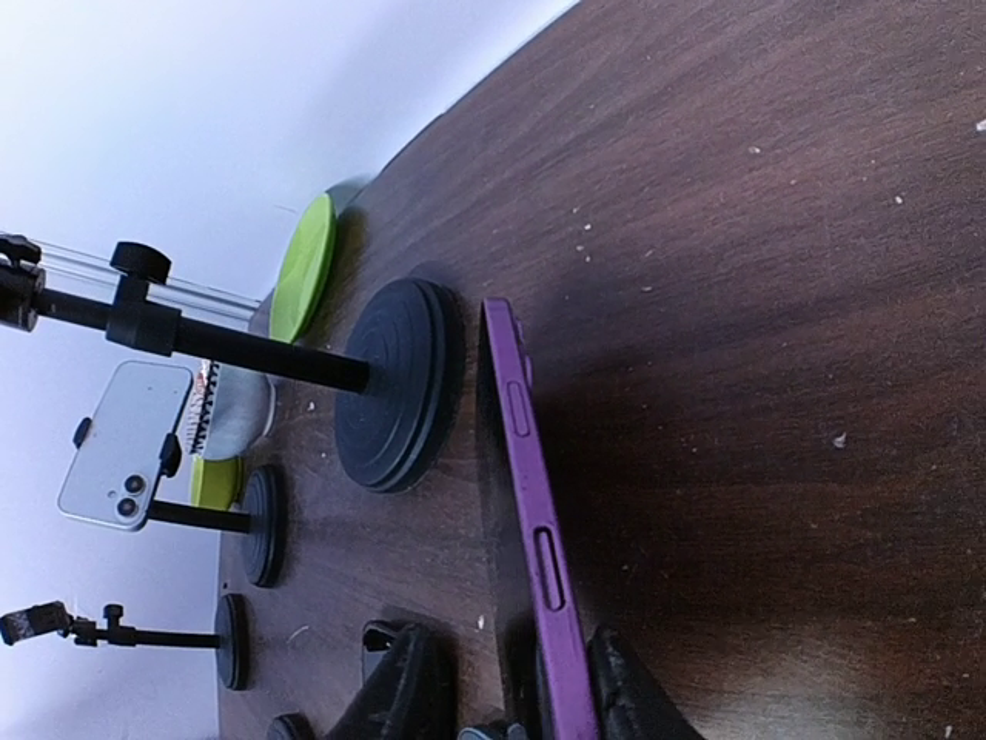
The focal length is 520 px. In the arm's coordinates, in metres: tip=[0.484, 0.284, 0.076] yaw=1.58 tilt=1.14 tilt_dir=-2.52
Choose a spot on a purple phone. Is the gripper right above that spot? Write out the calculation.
Purple phone: at (524, 464)
Going straight down, the gripper lands at: (673, 621)
Offset right in the picture ≈ 0.006 m (as if seen from straight overhead; perspective puts the point's pixel left of the landing spot)
Offset up in the picture ≈ 0.036 m
Picture right, in the arm's axes = (cos(yaw), sin(yaw)) = (cos(1.58), sin(1.58)) = (-0.009, 1.000)
Picture up, in the arm's axes = (-sin(yaw), cos(yaw)) = (-1.000, -0.009)
Move = offset right × picture right + offset up × picture up = 0.006 × (-0.009, 1.000) + 0.036 × (-1.000, -0.009) = (-0.036, 0.006) m
Goal = tip + move = (0.484, 0.284) + (-0.036, 0.006) = (0.448, 0.290) m
Distance to move = √((-0.036)² + 0.006²) = 0.036 m
Lined up (within 0.02 m)? 0.036 ≥ 0.02, so no
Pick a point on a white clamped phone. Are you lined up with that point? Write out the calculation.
White clamped phone: at (122, 447)
Going straight down, the gripper lands at: (673, 621)
Offset right in the picture ≈ -0.313 m
Offset up in the picture ≈ 0.088 m
Picture right, in the arm's axes = (cos(yaw), sin(yaw)) = (cos(1.58), sin(1.58)) = (-0.009, 1.000)
Picture up, in the arm's axes = (-sin(yaw), cos(yaw)) = (-1.000, -0.009)
Move = offset right × picture right + offset up × picture up = -0.313 × (-0.009, 1.000) + 0.088 × (-1.000, -0.009) = (-0.085, -0.314) m
Goal = tip + move = (0.484, 0.284) + (-0.085, -0.314) = (0.399, -0.030) m
Distance to move = √((-0.085)² + (-0.314)²) = 0.325 m
Lined up (within 0.02 m)? 0.325 ≥ 0.02, so no
